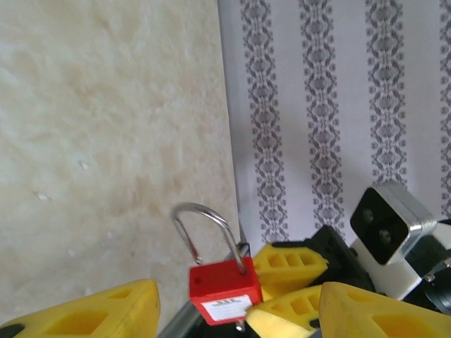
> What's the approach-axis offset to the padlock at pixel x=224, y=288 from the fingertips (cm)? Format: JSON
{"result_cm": 5.4}
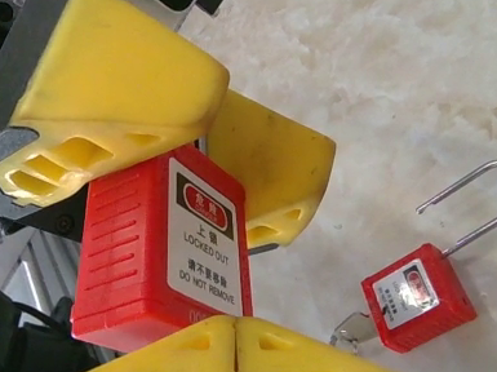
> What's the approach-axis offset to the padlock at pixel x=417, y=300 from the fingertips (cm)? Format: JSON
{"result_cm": 12.7}
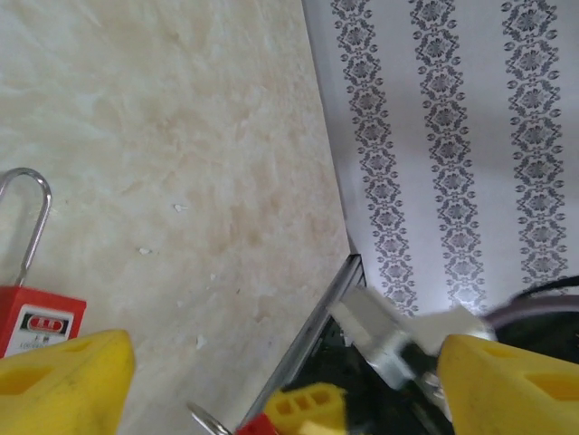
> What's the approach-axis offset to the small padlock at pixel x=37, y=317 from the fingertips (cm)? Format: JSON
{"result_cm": 6.4}
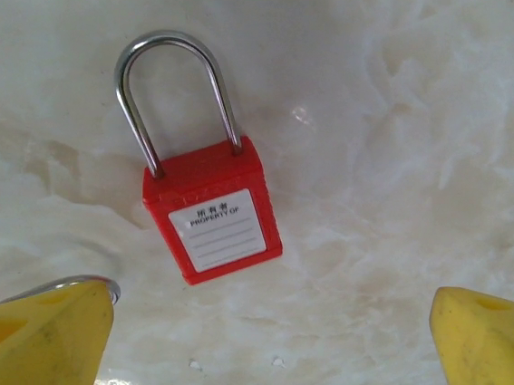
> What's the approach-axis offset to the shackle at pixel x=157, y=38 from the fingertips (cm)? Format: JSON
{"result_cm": 4.0}
